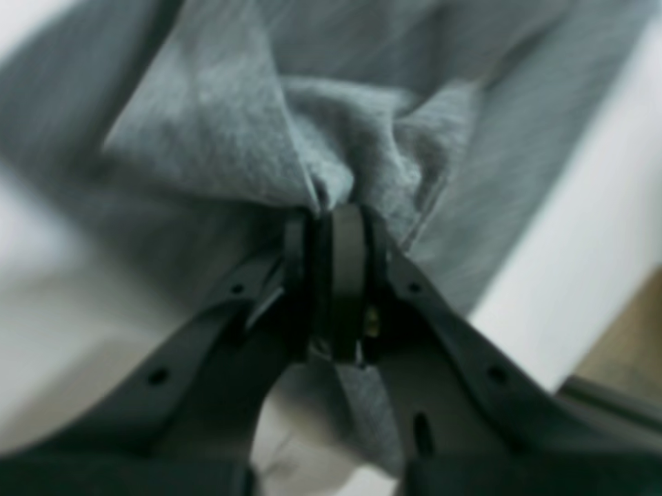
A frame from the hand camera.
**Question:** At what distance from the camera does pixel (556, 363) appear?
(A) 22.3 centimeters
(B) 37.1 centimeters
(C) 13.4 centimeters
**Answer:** (A) 22.3 centimeters

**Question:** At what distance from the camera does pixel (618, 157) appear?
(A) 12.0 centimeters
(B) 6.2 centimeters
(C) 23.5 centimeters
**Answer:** (C) 23.5 centimeters

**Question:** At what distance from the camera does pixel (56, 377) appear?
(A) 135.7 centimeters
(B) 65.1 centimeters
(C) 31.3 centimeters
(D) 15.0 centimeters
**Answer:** (D) 15.0 centimeters

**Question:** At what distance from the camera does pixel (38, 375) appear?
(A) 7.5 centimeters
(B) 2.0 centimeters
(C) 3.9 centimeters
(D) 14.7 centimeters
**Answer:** (D) 14.7 centimeters

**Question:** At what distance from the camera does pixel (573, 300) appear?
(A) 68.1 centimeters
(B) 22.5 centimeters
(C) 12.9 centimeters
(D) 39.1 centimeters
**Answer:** (B) 22.5 centimeters

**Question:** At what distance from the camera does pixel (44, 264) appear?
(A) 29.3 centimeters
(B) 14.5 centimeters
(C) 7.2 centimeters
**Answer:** (B) 14.5 centimeters

